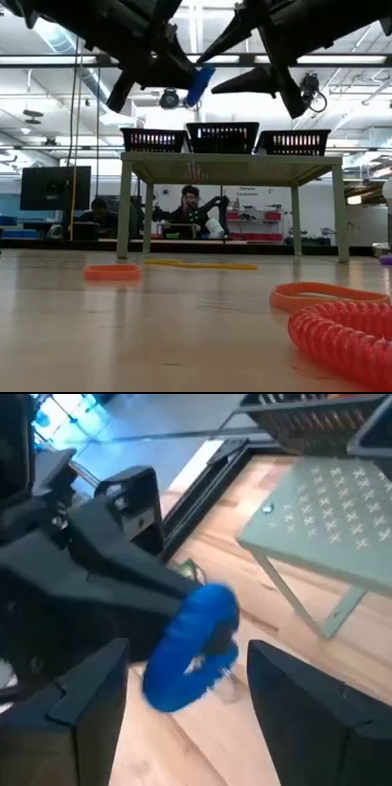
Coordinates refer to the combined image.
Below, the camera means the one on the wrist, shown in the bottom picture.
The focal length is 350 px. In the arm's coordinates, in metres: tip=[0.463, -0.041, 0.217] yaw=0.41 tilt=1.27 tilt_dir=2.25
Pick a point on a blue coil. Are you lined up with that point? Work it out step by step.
Blue coil: pixel (191, 647)
Where the gripper would land if it went straight down: (196, 652)
Gap right in the picture ≈ -0.001 m
Gap up in the picture ≈ 0.003 m
Picture right, in the arm's axes = (cos(yaw), sin(yaw)) = (cos(0.41), sin(0.41)) = (0.917, 0.399)
Picture up, in the arm's axes = (-sin(yaw), cos(yaw)) = (-0.399, 0.917)
Move = gap right × picture right + gap up × picture up = -0.001 × (0.917, 0.399) + 0.003 × (-0.399, 0.917) = (-0.002, 0.002) m
New position = tip + move = (0.463, -0.041) + (-0.002, 0.002) = (0.461, -0.039) m
Distance to move = √((-0.002)² + 0.002²) = 0.003 m
Lined up (within 0.02 m)? 0.003 < 0.02, so yes
